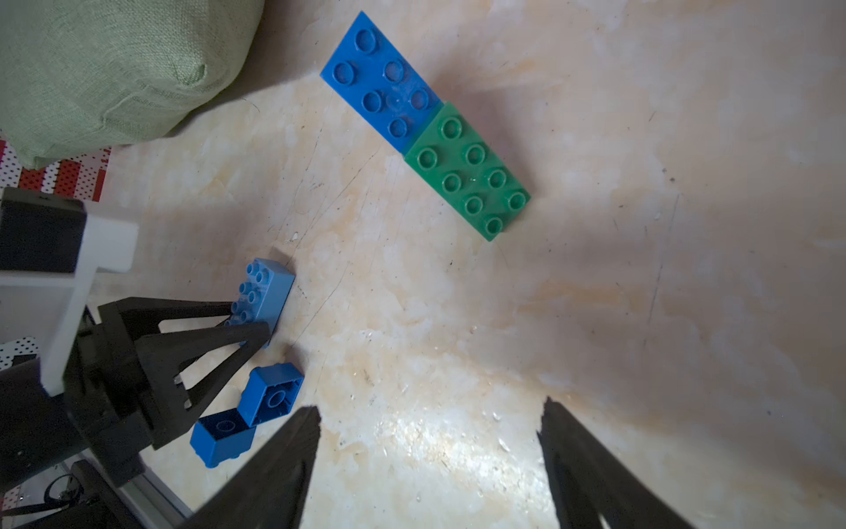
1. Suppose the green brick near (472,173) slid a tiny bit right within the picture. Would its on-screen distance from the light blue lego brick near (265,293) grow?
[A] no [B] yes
B
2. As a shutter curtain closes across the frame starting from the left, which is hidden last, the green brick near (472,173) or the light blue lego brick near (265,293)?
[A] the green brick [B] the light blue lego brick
A
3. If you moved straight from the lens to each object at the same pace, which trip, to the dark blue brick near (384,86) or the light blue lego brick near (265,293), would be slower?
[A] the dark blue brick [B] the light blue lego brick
B
